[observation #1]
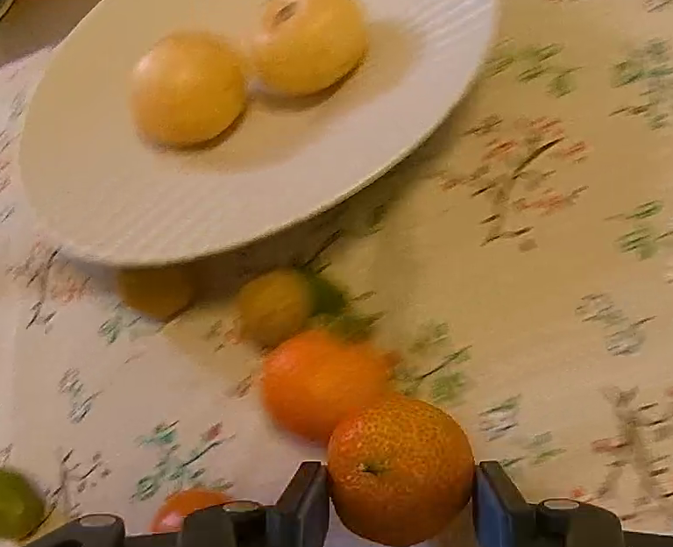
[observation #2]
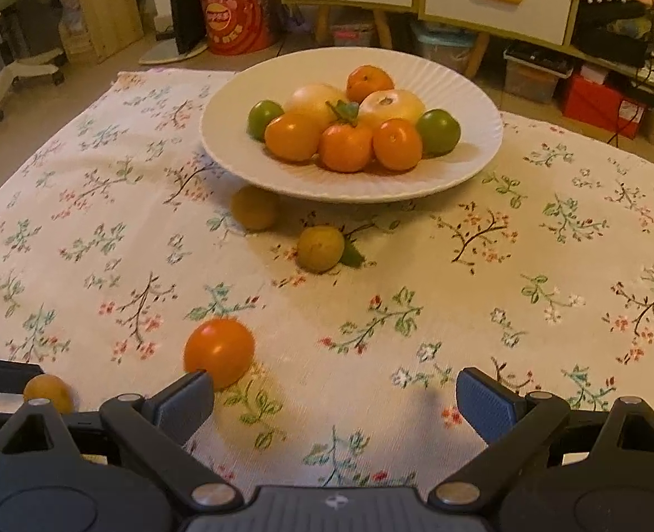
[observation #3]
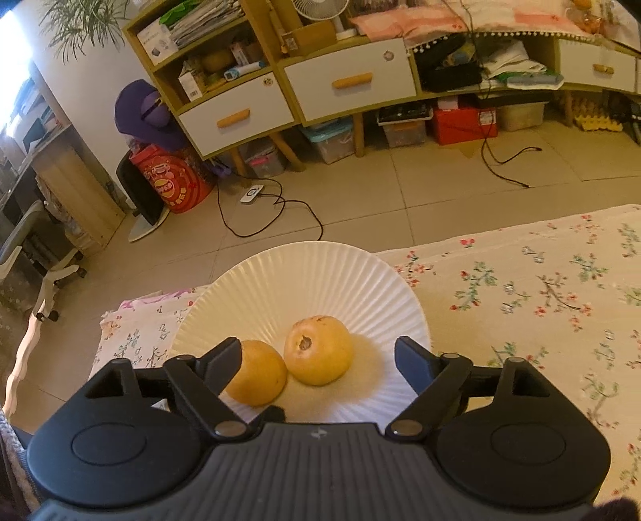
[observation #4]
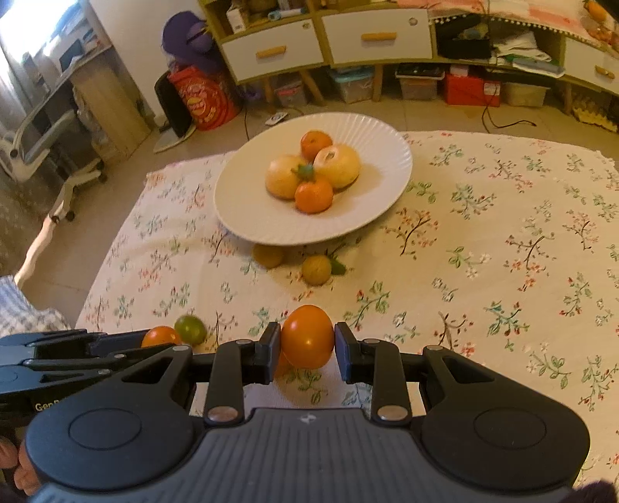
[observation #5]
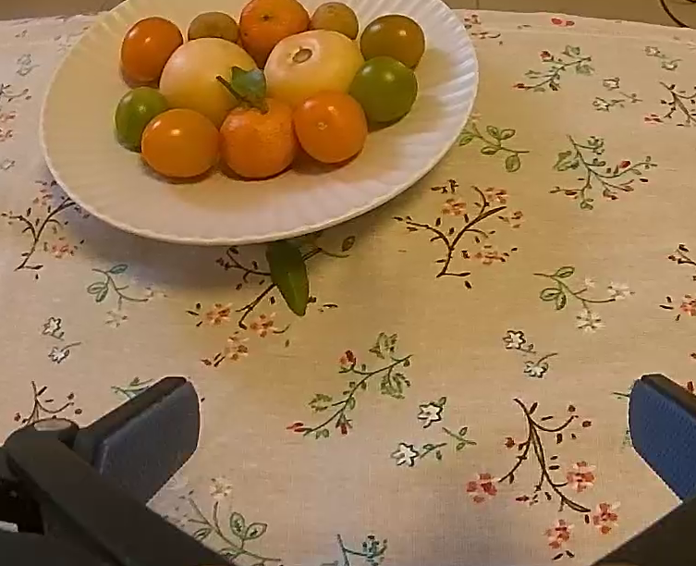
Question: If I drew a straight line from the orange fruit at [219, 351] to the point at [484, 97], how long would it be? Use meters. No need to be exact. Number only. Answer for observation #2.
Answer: 0.26

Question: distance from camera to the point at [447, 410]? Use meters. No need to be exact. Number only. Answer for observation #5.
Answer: 0.25

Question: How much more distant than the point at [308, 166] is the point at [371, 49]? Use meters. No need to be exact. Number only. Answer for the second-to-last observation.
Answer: 0.51

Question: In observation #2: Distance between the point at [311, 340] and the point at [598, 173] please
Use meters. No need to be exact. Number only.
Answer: 0.26

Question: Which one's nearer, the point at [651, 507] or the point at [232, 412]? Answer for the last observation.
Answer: point at [651, 507]

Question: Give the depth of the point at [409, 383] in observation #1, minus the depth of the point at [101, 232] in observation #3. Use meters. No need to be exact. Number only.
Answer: -1.16

